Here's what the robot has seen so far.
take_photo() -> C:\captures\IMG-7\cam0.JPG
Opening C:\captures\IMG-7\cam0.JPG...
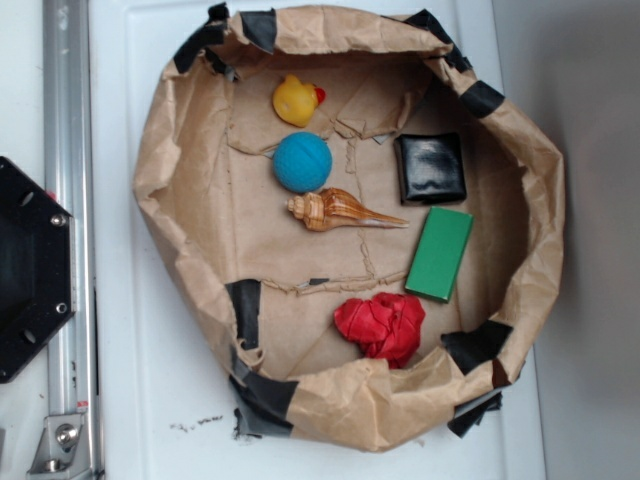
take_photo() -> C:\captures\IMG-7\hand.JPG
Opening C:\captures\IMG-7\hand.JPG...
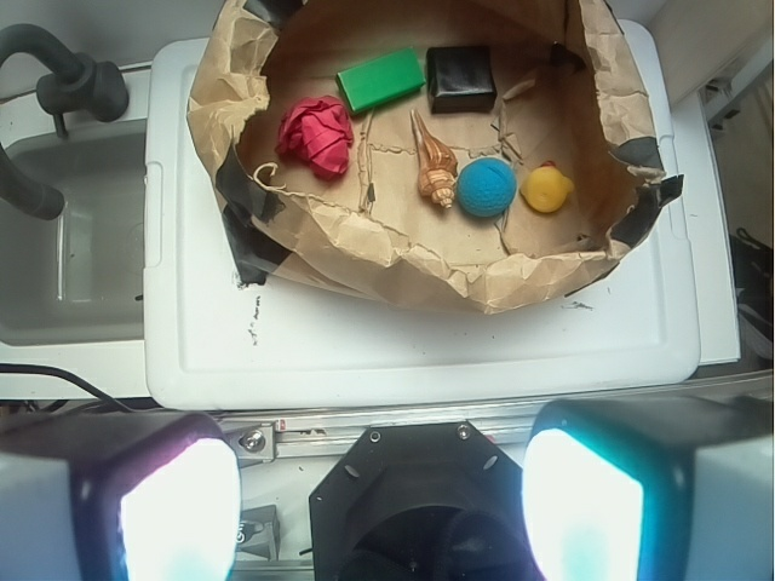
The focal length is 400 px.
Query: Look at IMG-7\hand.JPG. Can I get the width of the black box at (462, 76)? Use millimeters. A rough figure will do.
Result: Approximately 48 mm
